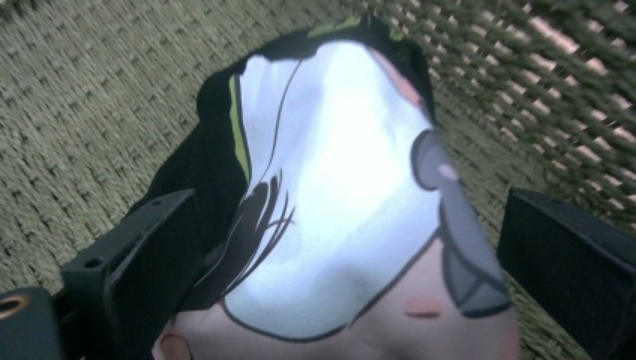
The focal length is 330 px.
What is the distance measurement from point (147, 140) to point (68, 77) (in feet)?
0.213

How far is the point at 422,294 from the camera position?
64mm

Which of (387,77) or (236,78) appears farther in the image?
(236,78)

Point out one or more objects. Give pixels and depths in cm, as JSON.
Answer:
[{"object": "basket", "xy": [92, 98], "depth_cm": 18.3}, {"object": "cloth", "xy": [338, 210], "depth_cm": 7.2}]

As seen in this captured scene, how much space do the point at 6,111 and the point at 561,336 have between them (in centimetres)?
30.3

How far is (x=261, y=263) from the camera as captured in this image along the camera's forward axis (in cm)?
7.4

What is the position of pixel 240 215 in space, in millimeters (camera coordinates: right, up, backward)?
(-19, -9, -81)

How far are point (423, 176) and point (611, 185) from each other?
0.417ft

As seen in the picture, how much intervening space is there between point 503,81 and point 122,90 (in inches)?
7.87

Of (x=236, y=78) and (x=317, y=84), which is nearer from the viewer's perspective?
(x=317, y=84)

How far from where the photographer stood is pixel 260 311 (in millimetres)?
71

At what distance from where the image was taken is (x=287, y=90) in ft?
0.330

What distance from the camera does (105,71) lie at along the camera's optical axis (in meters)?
0.187

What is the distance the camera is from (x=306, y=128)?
0.088 m

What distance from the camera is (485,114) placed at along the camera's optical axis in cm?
17.8

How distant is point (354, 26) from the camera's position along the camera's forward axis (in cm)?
10.4

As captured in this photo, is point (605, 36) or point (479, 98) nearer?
point (605, 36)

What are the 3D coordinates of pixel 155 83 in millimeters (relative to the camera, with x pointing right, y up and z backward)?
(-93, 55, -185)
